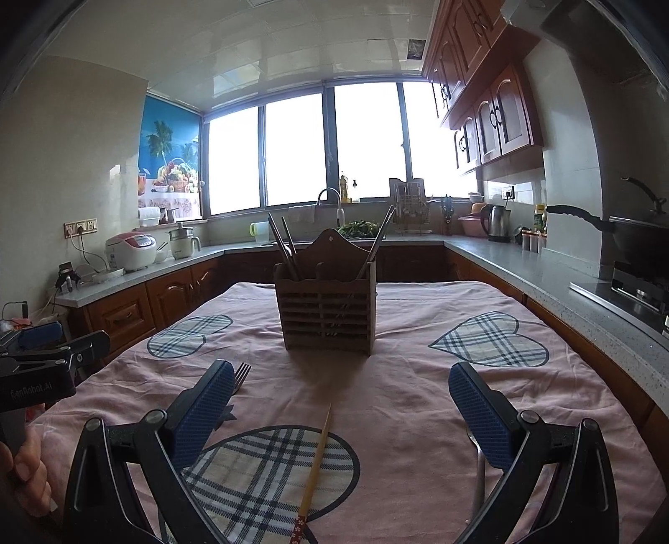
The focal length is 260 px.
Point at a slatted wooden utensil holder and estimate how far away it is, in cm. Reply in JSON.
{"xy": [326, 310], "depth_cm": 37.3}
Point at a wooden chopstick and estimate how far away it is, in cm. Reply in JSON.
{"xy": [317, 456], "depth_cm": 19.6}
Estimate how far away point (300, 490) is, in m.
0.159
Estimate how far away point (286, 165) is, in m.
2.144
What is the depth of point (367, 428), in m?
0.228
